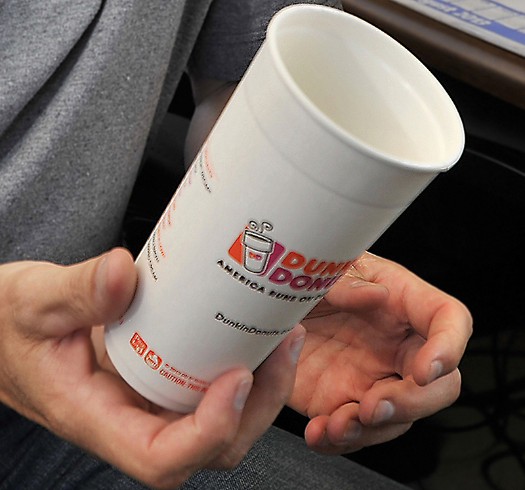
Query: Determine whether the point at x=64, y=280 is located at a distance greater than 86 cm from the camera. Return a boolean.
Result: False
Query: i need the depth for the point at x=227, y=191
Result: Somewhere near 35.6 cm.
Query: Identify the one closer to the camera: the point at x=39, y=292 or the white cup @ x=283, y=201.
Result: The white cup @ x=283, y=201, I think.
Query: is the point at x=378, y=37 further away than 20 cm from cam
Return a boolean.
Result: True
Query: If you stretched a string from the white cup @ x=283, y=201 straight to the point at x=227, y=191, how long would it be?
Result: That's roughly 2.7 cm.
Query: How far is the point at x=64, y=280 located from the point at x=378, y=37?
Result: Estimated: 19.8 cm.
